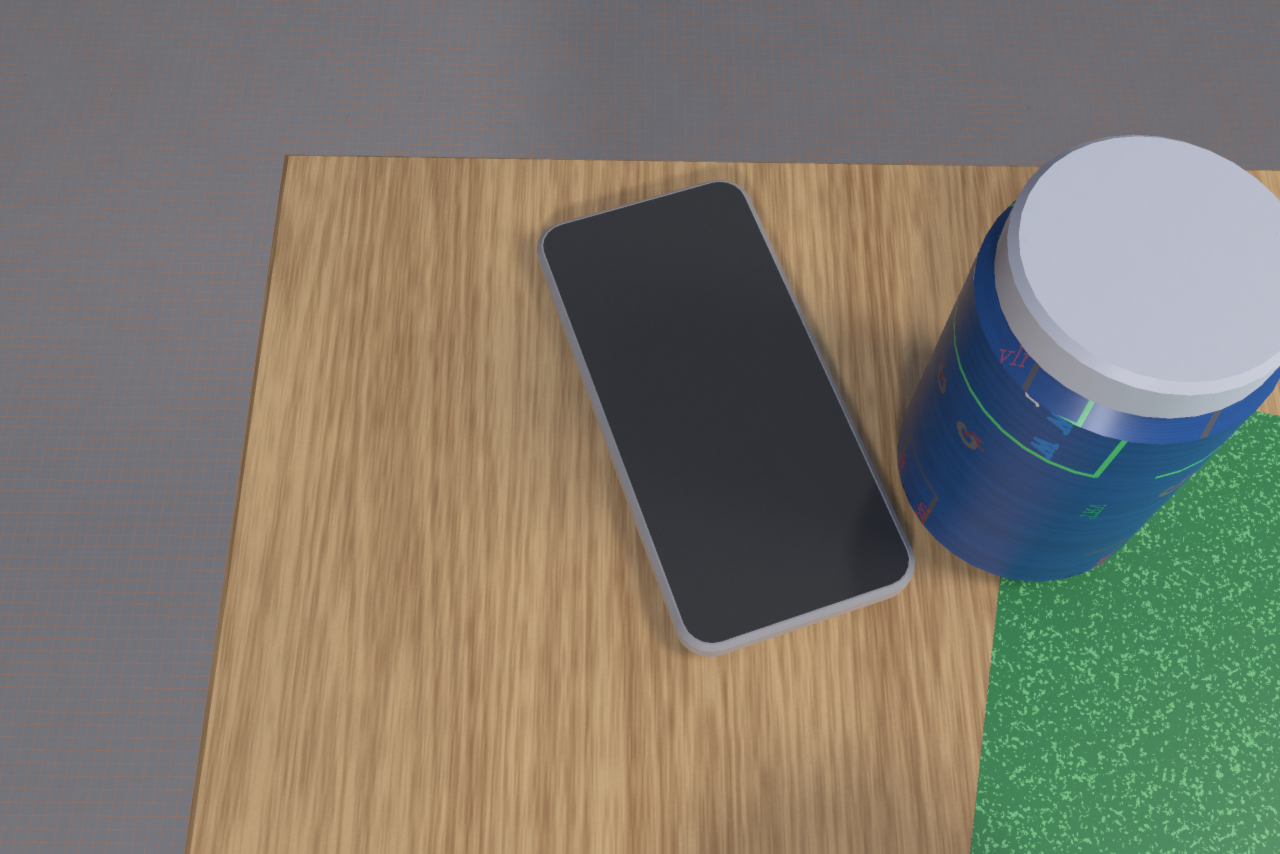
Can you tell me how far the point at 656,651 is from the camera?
0.373 m

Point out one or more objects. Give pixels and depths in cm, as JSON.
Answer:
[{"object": "jar", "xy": [1095, 355], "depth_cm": 28.1}]

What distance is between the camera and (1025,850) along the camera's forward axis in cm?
35.2

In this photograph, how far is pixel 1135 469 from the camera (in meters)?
0.307

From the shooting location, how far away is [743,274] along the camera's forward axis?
416mm

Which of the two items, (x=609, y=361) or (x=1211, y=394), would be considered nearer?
(x=1211, y=394)

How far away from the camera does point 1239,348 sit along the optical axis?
0.925 feet

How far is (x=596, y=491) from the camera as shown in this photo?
39.3cm

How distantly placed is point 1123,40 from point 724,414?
1108 mm

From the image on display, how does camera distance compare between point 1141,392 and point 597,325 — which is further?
point 597,325

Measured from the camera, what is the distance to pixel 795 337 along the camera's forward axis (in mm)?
407

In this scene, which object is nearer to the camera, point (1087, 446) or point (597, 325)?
point (1087, 446)

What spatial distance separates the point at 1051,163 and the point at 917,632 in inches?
5.48

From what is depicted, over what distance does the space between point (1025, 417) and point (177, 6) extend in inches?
48.34

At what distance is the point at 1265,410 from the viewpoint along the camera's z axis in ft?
1.342

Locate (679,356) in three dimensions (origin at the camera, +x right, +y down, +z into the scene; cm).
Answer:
(1.2, -2.1, 40.3)

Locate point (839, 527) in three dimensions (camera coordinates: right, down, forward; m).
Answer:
(0.056, 0.028, 0.381)

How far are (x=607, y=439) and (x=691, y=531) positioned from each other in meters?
0.038
